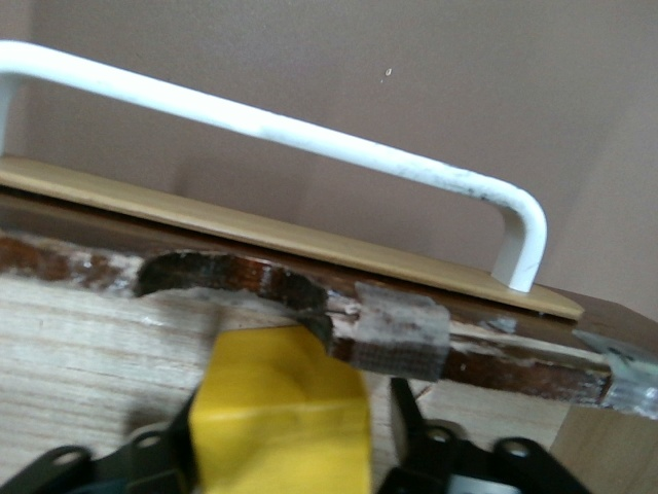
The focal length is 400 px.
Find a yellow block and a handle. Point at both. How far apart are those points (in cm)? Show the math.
Yellow block: pixel (280, 421), depth ≈ 10.5 cm
Handle: pixel (22, 59), depth ≈ 9.6 cm
Offset across the image ≈ 11.0 cm
Depth offset = 10.5 - 9.6 = 0.9 cm
Total distance = sqrt(offset across the image^2 + depth offset^2) = sqrt(11.0^2 + 0.9^2) = 11.0 cm
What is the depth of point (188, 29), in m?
0.223
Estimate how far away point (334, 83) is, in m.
0.239
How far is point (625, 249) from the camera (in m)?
0.291
